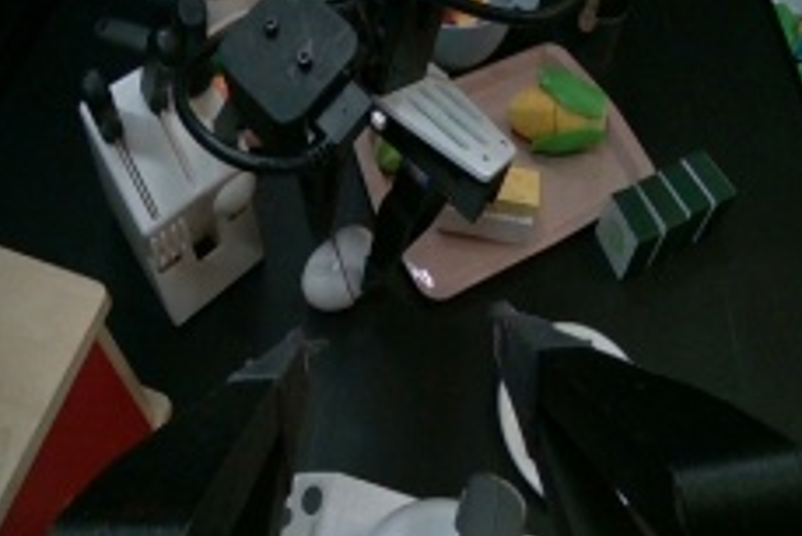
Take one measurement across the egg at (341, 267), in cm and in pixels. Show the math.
True span ≈ 3.7 cm
Edge pixels: (308, 260), (363, 272)
Apparent span = √((363 − 308)² + (272 − 260)²) = 56 px
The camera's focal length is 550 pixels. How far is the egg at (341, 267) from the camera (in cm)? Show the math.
Depth = focal length × true span ÷ apparent span = 550 × 3.7 ÷ 56 = 36.3 cm
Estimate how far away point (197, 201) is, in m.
0.304
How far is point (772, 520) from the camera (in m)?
0.072
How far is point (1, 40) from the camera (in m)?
0.505
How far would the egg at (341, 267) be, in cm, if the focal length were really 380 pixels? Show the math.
Depth = focal length × true span ÷ apparent span = 380 × 3.7 ÷ 56 = 25.1 cm
